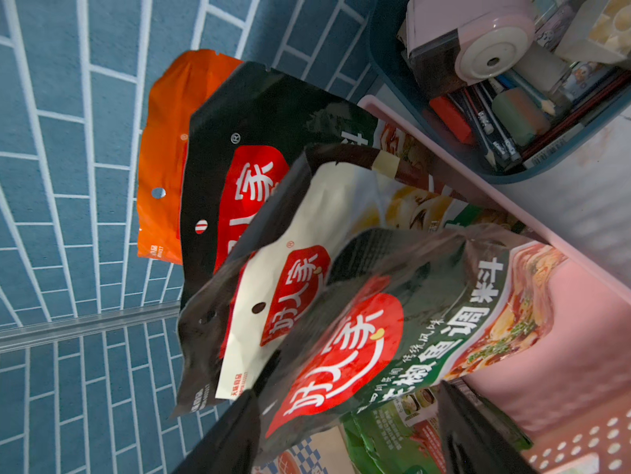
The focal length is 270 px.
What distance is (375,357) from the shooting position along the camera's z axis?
0.14m

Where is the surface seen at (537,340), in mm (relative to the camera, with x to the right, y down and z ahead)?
(197, 85, 215)

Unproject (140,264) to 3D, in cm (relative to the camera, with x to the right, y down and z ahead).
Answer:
(-35.5, 5.5, 58.3)

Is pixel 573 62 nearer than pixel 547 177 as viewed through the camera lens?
Yes

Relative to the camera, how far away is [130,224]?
1.564 feet

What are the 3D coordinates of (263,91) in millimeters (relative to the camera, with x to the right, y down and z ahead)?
(-29, -77, 157)

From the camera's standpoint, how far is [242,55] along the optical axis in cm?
31.5

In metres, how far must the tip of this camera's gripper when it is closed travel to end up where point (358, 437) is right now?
0.19

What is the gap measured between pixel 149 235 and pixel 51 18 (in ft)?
0.60

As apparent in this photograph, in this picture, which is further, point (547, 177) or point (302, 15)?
point (302, 15)

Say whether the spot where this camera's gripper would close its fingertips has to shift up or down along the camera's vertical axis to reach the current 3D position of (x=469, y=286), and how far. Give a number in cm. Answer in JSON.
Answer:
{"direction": "up", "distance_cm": 2.7}

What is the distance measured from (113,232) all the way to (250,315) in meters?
0.44

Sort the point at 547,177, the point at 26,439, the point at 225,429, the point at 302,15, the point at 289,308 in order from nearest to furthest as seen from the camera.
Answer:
1. the point at 225,429
2. the point at 289,308
3. the point at 547,177
4. the point at 302,15
5. the point at 26,439

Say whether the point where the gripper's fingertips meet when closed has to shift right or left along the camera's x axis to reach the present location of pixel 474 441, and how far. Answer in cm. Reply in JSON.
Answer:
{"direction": "right", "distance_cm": 2.9}

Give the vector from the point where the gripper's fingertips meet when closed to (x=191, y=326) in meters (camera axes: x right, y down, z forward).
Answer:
(-0.071, -0.011, 0.046)

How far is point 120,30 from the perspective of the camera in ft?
0.87

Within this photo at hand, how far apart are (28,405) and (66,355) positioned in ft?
0.31

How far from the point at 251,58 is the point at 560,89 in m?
0.30

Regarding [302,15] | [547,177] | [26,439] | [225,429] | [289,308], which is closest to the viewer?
[225,429]

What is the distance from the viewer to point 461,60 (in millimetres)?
210

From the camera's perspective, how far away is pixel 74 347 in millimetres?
662

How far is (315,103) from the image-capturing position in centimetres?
18.2

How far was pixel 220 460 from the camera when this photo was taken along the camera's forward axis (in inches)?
2.85

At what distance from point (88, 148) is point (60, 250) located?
8.69 inches

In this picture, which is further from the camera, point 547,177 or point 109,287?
point 109,287

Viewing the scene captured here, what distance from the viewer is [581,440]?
0.601 ft

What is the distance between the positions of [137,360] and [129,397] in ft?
0.25
